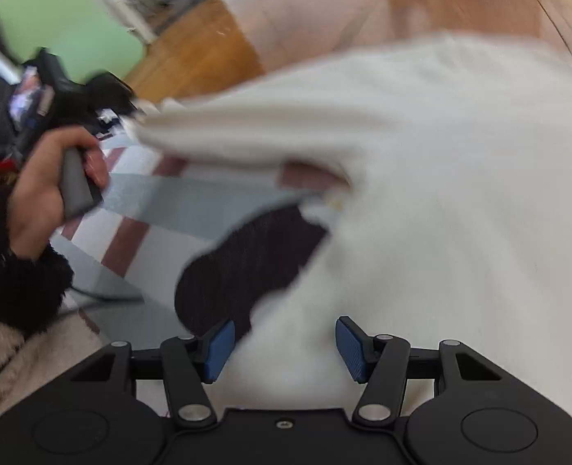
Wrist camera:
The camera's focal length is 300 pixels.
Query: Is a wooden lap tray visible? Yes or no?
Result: no
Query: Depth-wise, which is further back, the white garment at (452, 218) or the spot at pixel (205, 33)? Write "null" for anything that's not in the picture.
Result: the spot at pixel (205, 33)
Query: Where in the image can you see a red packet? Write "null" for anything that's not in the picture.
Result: null
